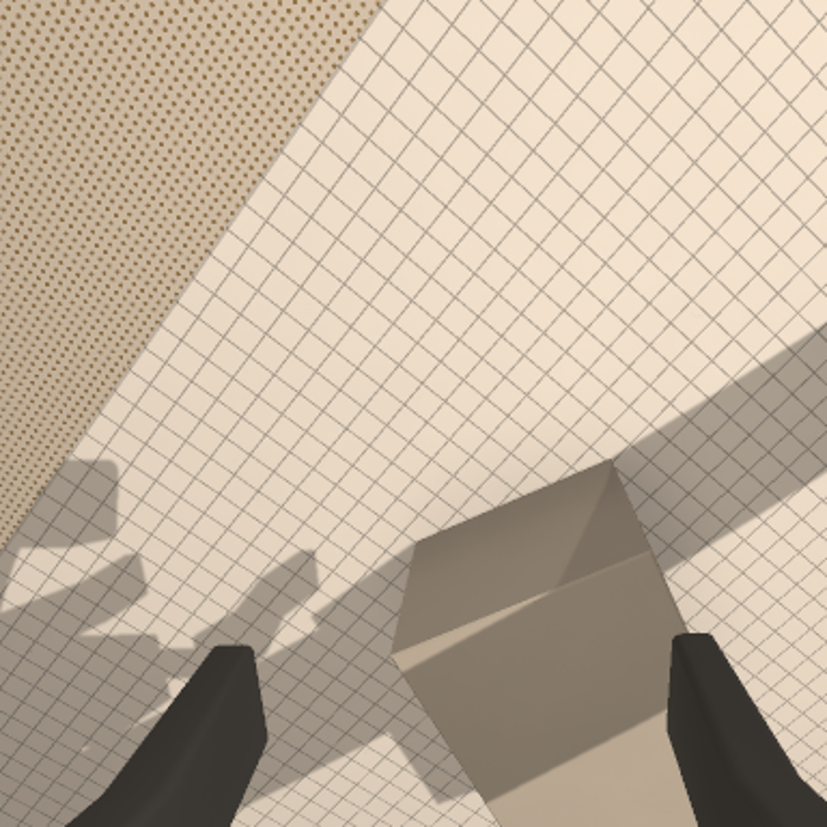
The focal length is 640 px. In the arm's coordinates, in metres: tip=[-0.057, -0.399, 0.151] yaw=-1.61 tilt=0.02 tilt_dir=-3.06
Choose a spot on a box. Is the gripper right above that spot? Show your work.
Box: at (550, 657)
Going straight down, the gripper lands at: (483, 386)
Gap right in the picture ≈ 0.021 m
Gap up in the picture ≈ -0.072 m
Picture right, in the arm's axes = (cos(yaw), sin(yaw)) = (cos(-1.61), sin(-1.61)) = (-0.039, -0.999)
Picture up, in the arm's axes = (-sin(yaw), cos(yaw)) = (0.999, -0.039)
Move = gap right × picture right + gap up × picture up = 0.021 × (-0.039, -0.999) + (-0.072) × (0.999, -0.039) = (-0.073, -0.018) m
Target = tip + move = (-0.057, -0.399) + (-0.073, -0.018) = (-0.130, -0.417) m
Distance to move = √((-0.073)² + (-0.018)²) = 0.075 m
Lined up (within 0.02 m)? 0.075 ≥ 0.02, so no
